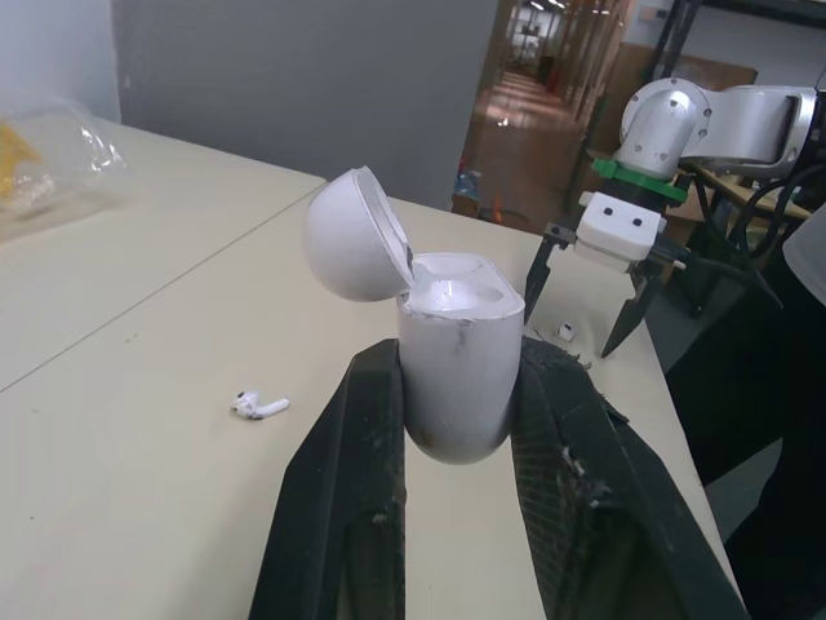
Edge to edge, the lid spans 16 mm.
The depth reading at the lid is 75 mm.
